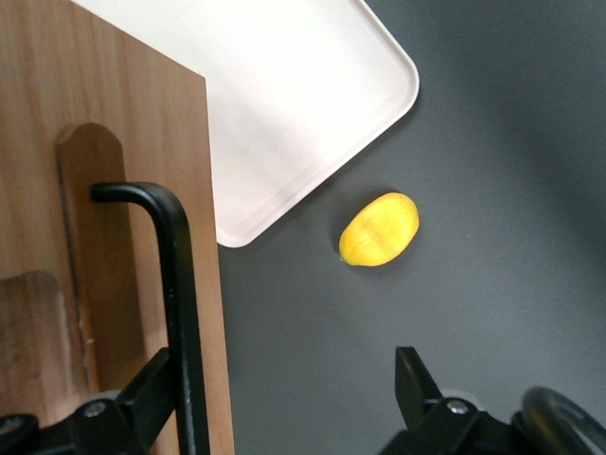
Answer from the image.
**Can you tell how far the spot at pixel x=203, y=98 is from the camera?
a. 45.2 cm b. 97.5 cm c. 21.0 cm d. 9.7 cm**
c. 21.0 cm

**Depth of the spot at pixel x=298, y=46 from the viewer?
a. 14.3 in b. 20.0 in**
a. 14.3 in

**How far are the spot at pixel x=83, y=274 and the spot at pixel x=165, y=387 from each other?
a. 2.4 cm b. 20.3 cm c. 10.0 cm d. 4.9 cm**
d. 4.9 cm

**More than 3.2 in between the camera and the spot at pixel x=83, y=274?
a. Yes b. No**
a. Yes

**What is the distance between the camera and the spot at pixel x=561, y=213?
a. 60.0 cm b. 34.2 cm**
b. 34.2 cm

